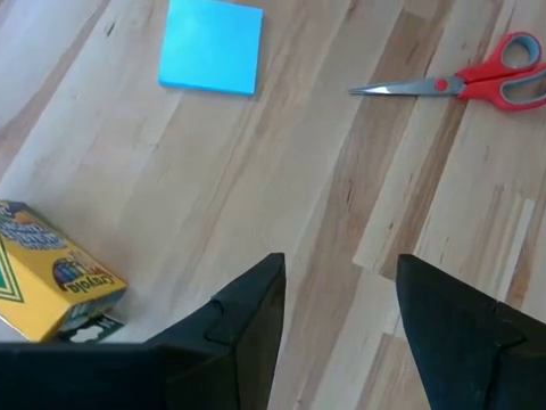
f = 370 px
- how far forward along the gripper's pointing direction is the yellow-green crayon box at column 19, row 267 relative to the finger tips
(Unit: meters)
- ~0.080 meters
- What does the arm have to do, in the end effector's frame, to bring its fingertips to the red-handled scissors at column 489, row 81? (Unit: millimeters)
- Right 147 millimeters, up 50 millimeters, forward 252 millimeters
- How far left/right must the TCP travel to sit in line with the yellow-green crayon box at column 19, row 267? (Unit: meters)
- Left 0.172 meters
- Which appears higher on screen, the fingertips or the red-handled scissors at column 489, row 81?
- The red-handled scissors at column 489, row 81
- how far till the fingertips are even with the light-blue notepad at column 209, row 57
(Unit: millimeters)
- ~230 millimeters
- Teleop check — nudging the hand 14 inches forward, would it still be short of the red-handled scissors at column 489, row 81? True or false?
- False
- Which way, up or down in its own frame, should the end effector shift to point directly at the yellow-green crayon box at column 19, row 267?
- Down
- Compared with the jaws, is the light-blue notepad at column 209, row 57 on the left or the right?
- Left
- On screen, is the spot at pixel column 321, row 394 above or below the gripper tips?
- Below
